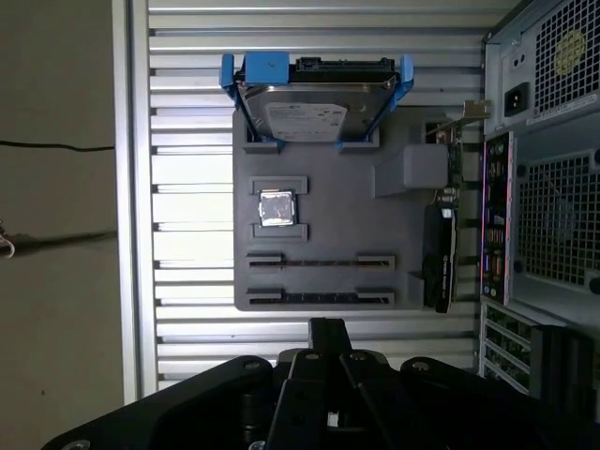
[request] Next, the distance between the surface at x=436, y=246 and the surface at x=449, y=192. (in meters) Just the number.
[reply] 0.047
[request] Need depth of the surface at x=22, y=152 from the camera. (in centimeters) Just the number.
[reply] 118.8
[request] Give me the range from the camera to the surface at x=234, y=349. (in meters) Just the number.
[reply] 0.389
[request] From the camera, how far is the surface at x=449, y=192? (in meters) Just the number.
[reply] 0.311
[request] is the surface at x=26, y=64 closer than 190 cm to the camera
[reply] yes
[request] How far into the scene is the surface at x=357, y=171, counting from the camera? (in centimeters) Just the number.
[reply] 37.4
